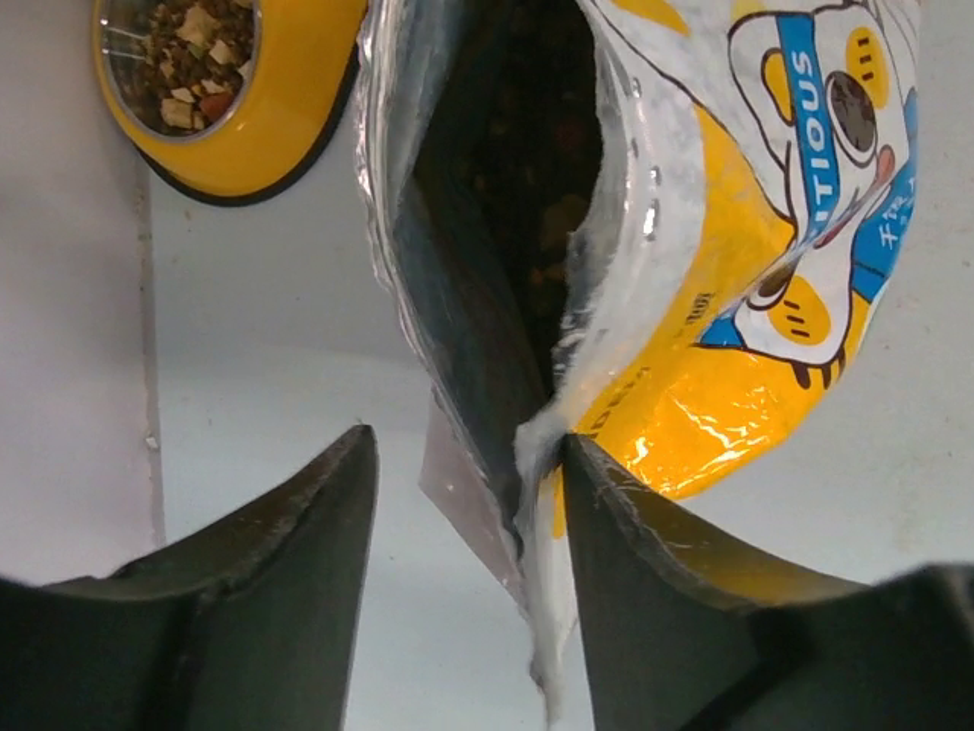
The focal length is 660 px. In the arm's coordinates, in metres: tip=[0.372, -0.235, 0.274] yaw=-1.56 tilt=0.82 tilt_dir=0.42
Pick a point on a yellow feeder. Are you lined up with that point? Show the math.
Yellow feeder: at (233, 160)
Going straight down, the gripper lands at: (467, 441)
Offset right in the image ≈ -0.272 m
Offset up in the image ≈ 0.113 m
Image right, in the arm's axes = (cos(yaw), sin(yaw)) = (cos(-1.56), sin(-1.56)) = (0.011, -1.000)
Image up, in the arm's axes = (-sin(yaw), cos(yaw)) = (1.000, 0.011)
Move = offset right × image right + offset up × image up = -0.272 × (0.011, -1.000) + 0.113 × (1.000, 0.011) = (0.110, 0.273) m
Target = tip + move = (0.372, -0.235) + (0.110, 0.273) = (0.482, 0.038) m
Length of the move = √(0.110² + 0.273²) = 0.294 m
Lined up (within 0.02 m)? 0.294 ≥ 0.02, so no
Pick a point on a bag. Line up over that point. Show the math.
Bag: at (735, 244)
Going straight down, the gripper lands at: (467, 441)
Offset right in the image ≈ 0.055 m
Offset up in the image ≈ 0.045 m
Image right, in the arm's axes = (cos(yaw), sin(yaw)) = (cos(-1.56), sin(-1.56)) = (0.011, -1.000)
Image up, in the arm's axes = (-sin(yaw), cos(yaw)) = (1.000, 0.011)
Move = offset right × image right + offset up × image up = 0.055 × (0.011, -1.000) + 0.045 × (1.000, 0.011) = (0.046, -0.055) m
Target = tip + move = (0.372, -0.235) + (0.046, -0.055) = (0.418, -0.290) m
Length of the move = √(0.046² + (-0.055)²) = 0.072 m
Lined up before the move (within 0.02 m)? 0.072 ≥ 0.02, so no
